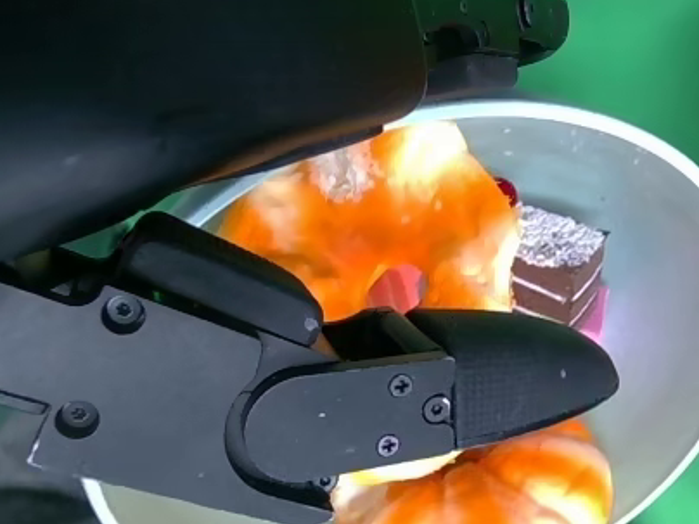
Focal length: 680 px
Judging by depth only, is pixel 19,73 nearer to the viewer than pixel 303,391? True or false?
True.
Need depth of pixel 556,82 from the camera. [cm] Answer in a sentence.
It's roughly 25 cm from the lens.
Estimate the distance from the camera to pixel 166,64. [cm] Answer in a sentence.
I'd say 7 cm.
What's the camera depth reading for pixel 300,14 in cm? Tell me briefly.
9 cm or so.
